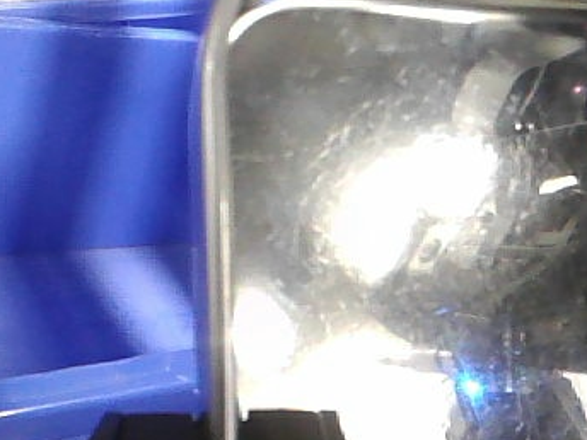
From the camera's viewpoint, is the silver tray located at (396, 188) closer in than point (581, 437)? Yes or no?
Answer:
Yes
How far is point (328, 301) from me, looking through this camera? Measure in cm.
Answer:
The depth is 16.1 cm.
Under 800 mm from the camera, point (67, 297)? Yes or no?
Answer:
Yes
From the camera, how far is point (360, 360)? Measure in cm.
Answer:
Around 16.4 cm.
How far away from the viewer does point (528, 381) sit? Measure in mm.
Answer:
That's 184 mm.
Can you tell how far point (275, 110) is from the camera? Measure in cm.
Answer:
15.5 cm from the camera.
